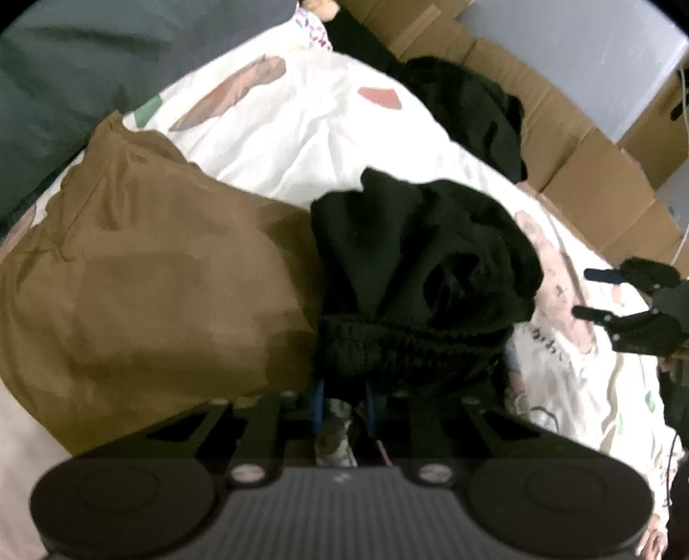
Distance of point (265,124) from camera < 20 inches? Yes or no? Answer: Yes
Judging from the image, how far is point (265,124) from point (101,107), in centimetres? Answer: Roughly 18.4 centimetres
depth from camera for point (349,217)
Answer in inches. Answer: Roughly 8.7 inches
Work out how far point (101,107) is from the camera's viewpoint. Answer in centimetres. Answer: Roughly 20.2 centimetres
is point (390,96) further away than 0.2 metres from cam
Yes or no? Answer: Yes
